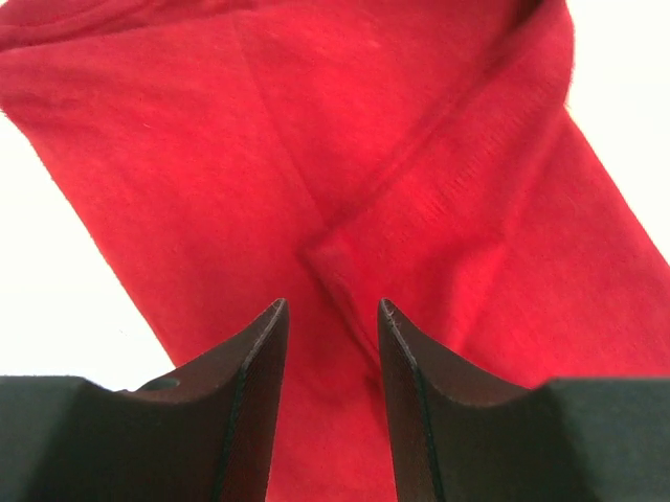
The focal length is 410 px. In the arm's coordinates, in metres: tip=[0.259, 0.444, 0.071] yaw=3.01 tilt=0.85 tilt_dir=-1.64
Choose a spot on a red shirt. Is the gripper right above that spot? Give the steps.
Red shirt: pixel (345, 126)
Where the gripper would land: (338, 294)
Offset right in the picture ≈ 0.003 m
Offset up in the picture ≈ 0.077 m
Picture right, in the arm's axes = (cos(yaw), sin(yaw)) = (cos(3.01), sin(3.01)) = (-0.991, 0.131)
Picture up, in the arm's axes = (-sin(yaw), cos(yaw)) = (-0.131, -0.991)
Move = offset right × picture right + offset up × picture up = 0.003 × (-0.991, 0.131) + 0.077 × (-0.131, -0.991) = (-0.013, -0.076) m
Target = tip + move = (0.259, 0.444) + (-0.013, -0.076) = (0.246, 0.368) m
Distance to move = √((-0.013)² + (-0.076)²) = 0.077 m
Lined up (within 0.02 m)? 0.077 ≥ 0.02, so no
